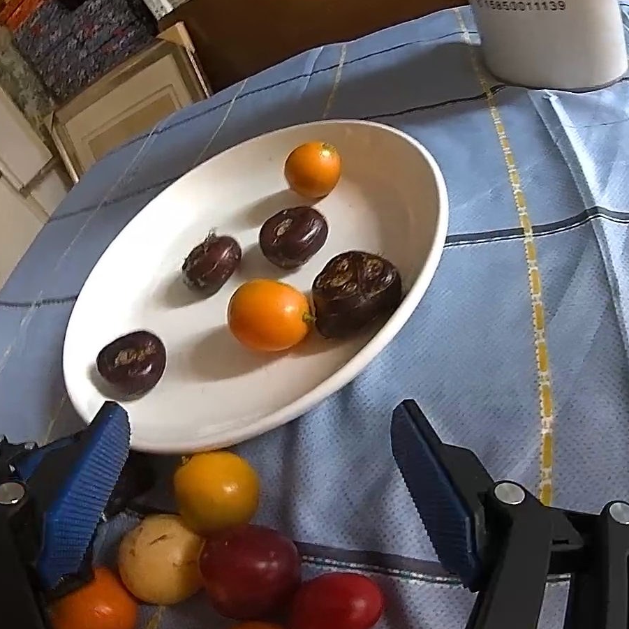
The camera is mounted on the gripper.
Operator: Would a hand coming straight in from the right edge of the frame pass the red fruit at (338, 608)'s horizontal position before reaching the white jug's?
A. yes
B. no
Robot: B
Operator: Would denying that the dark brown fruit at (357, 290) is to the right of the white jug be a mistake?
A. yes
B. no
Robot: B
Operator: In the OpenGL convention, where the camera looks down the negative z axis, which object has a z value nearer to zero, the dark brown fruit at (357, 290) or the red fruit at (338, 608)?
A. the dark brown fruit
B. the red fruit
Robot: B
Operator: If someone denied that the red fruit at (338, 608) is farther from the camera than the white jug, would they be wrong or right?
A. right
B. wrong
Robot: A
